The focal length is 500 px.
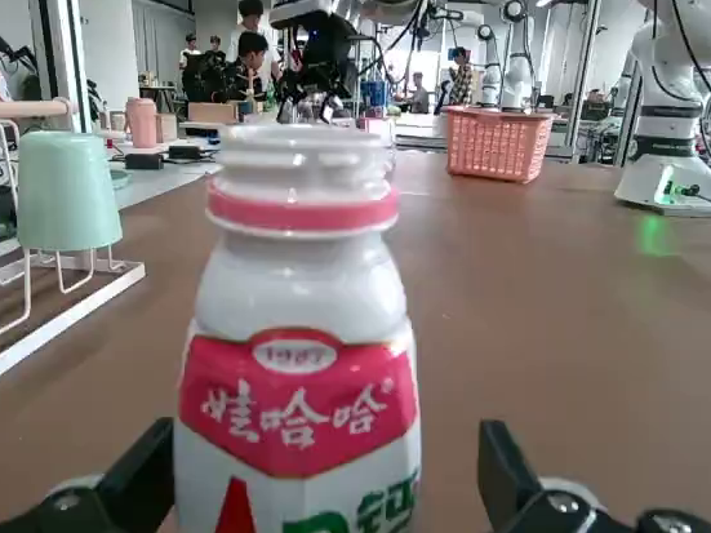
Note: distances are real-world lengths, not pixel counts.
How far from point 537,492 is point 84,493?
9.2cm

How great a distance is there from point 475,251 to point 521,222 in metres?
0.216

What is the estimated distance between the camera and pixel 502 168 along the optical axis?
129.0 cm

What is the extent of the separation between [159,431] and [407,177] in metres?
1.163

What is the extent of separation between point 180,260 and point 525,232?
20.69 inches

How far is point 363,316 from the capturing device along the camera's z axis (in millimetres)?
96

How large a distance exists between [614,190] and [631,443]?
3.539ft

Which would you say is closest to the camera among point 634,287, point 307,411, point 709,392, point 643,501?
point 307,411

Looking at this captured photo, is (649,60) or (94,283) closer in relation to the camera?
(94,283)

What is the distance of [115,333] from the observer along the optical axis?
0.425m

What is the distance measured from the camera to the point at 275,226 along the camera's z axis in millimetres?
91

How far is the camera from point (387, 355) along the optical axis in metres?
0.099

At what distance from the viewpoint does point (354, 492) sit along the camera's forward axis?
101mm

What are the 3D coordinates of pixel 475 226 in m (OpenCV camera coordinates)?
(0.200, -0.067, 0.831)

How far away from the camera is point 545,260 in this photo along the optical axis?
26.50 inches

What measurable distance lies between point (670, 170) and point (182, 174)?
105.8cm

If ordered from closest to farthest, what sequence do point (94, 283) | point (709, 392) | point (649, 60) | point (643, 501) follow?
point (643, 501)
point (709, 392)
point (94, 283)
point (649, 60)

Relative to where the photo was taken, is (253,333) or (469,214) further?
(469,214)

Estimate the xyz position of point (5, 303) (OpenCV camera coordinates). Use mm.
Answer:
(-323, 35, 464)

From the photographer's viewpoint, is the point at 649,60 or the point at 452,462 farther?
the point at 649,60

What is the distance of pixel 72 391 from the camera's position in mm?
344

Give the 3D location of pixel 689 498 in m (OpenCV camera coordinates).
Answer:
(0.187, 0.130, 0.276)

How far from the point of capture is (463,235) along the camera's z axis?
77.4 cm
